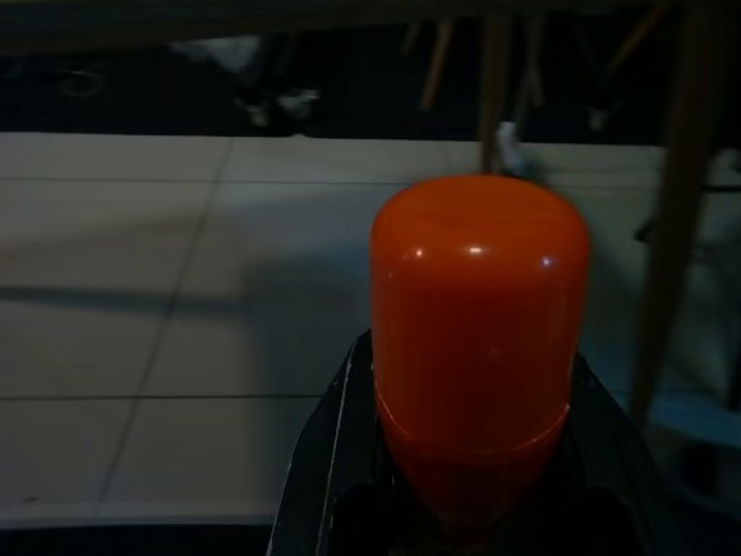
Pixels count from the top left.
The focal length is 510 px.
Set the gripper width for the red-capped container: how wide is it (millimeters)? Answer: 26
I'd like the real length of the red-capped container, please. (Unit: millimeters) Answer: 48
